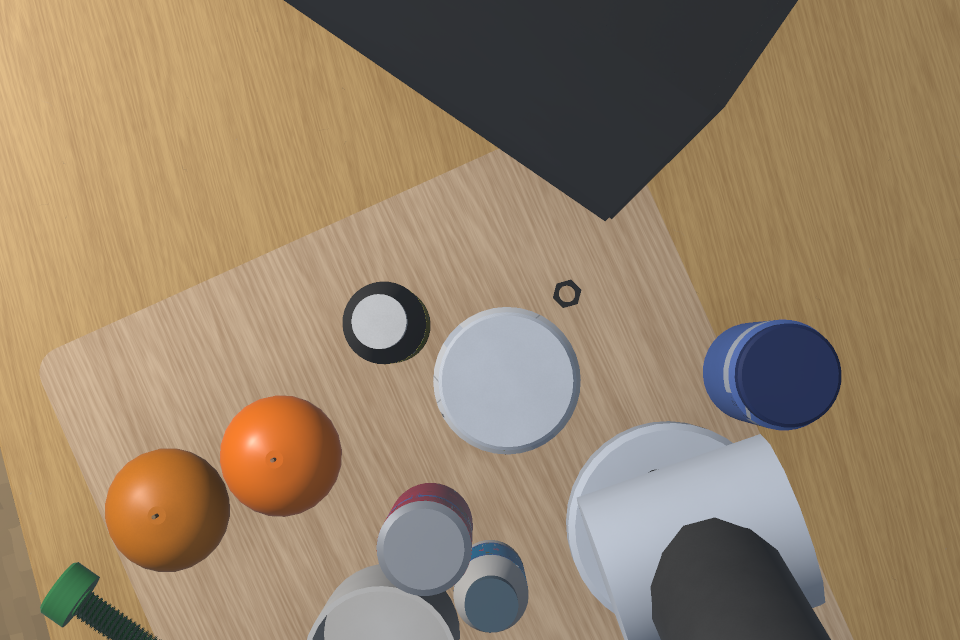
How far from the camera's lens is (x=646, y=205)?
3.507 feet

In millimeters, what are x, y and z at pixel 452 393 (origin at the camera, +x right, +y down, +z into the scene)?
(-16, 42, 965)

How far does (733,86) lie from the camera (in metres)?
0.574

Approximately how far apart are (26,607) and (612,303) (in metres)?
0.961

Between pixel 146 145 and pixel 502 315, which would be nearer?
pixel 502 315

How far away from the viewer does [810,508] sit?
42.00 inches

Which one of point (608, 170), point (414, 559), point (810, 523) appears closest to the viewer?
point (608, 170)

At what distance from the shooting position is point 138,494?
999mm

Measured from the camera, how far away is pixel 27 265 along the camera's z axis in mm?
1070

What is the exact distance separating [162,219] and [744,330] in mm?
375

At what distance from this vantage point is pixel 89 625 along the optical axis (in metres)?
1.042

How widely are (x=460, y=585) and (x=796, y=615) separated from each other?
0.793 feet

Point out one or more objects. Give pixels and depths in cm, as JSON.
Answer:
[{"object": "jar", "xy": [772, 374], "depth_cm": 93.1}, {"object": "nut", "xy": [573, 286], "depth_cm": 105.9}]

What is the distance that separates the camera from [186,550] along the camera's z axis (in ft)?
3.298

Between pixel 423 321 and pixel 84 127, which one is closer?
pixel 423 321

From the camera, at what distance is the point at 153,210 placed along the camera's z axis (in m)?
1.070

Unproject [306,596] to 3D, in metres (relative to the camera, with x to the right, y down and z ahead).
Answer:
(-0.110, 0.175, 1.065)

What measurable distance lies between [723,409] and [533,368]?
0.467ft
